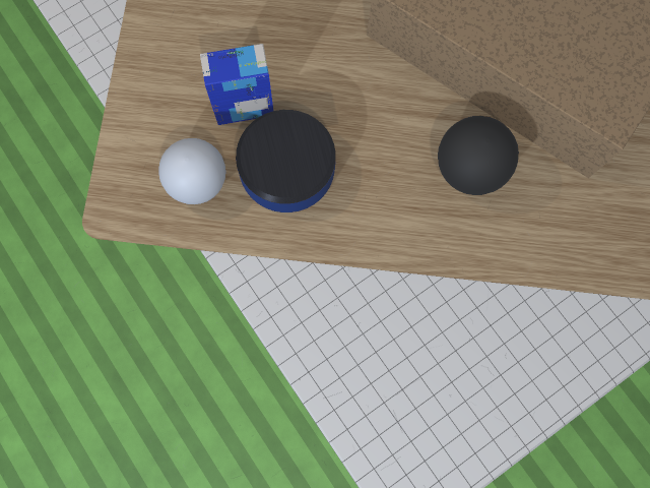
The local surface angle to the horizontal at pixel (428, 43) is 90°.
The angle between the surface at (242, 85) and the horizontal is 90°.
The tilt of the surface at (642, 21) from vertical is 90°.
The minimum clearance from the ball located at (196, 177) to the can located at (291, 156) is 0.010m.
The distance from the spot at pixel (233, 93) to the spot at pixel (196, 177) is 0.077m.
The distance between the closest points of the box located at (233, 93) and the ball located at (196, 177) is 0.029m.
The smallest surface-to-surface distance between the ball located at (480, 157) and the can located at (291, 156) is 0.087m.
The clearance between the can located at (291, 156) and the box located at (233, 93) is 0.009m.
